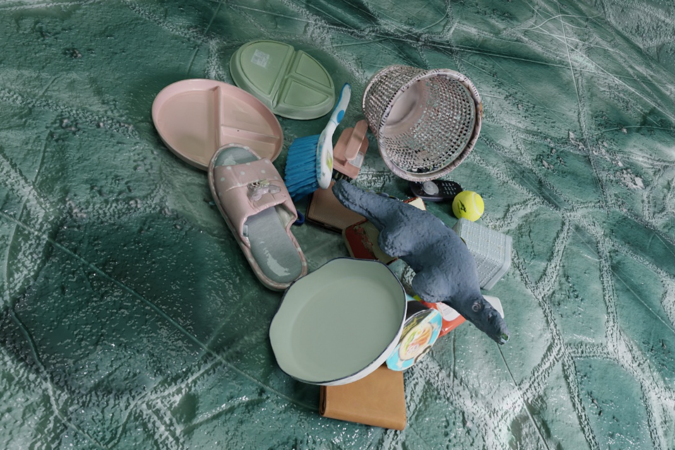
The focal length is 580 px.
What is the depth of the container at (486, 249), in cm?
110.3
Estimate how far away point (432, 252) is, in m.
0.87
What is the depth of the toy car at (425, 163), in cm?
124.6
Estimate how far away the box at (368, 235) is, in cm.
102.2
